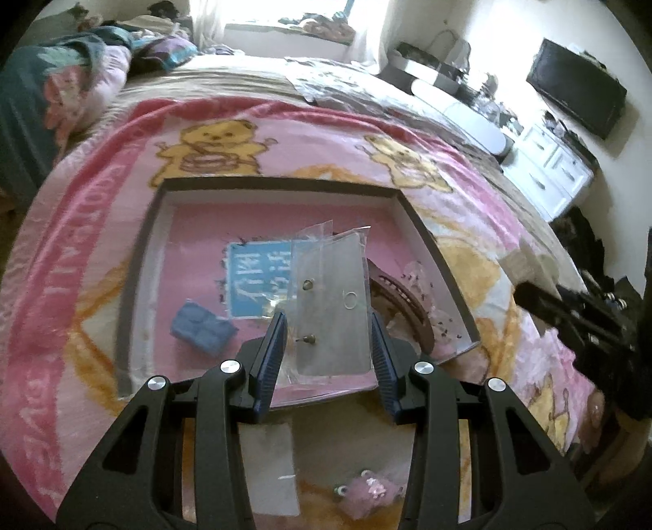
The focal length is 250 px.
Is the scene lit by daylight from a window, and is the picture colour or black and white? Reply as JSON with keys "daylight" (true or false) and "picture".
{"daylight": true, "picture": "colour"}
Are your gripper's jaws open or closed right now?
Open
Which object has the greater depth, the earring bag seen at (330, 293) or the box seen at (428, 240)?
The box.
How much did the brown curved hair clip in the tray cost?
Can't tell from a photo
